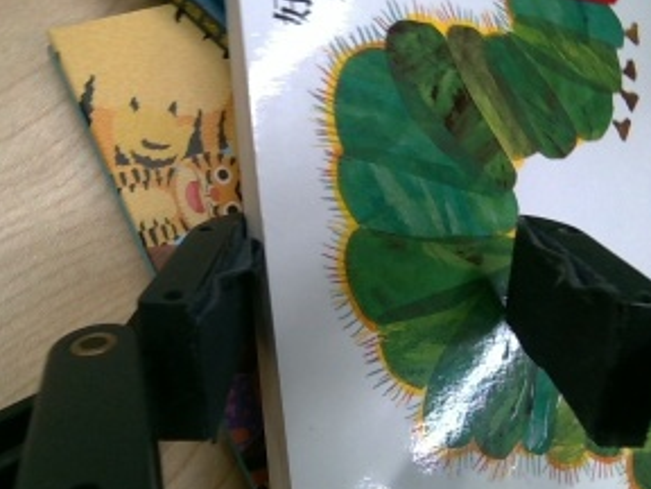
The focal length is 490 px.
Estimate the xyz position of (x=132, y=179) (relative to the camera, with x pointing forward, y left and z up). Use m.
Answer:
(0.098, 0.038, 0.013)

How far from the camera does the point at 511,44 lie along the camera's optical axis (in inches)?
4.29

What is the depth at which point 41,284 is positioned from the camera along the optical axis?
0.10 meters

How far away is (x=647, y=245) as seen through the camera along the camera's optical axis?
4.76 inches

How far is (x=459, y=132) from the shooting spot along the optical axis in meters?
0.10

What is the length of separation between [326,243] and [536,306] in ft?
0.12

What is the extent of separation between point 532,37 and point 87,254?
0.11 metres

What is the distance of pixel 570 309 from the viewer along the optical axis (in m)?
0.07

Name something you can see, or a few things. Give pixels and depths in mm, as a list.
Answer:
- tiger book (159, 166): 101 mm

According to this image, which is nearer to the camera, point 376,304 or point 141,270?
point 376,304

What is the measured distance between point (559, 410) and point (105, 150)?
0.10m

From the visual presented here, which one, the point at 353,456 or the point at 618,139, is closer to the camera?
the point at 353,456

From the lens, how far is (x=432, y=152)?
95 mm

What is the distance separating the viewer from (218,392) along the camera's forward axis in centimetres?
7.3

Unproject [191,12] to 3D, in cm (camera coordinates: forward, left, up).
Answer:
(10.5, 2.9, 4.9)

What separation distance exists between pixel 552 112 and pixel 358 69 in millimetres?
50

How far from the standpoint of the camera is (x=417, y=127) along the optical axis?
0.312 feet

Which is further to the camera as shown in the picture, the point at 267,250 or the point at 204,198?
the point at 204,198
